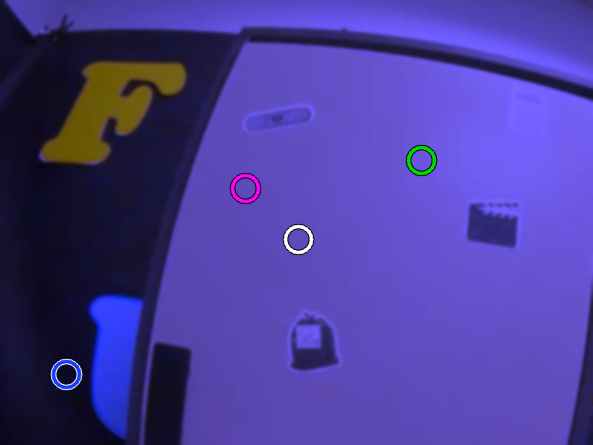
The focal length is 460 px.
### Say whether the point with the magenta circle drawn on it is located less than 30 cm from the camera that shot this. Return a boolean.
False

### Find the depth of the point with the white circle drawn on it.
36.6 cm.

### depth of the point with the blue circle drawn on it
76.3 cm.

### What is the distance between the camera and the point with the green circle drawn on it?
37.7 cm.

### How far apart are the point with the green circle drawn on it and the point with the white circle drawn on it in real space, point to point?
12.8 cm.

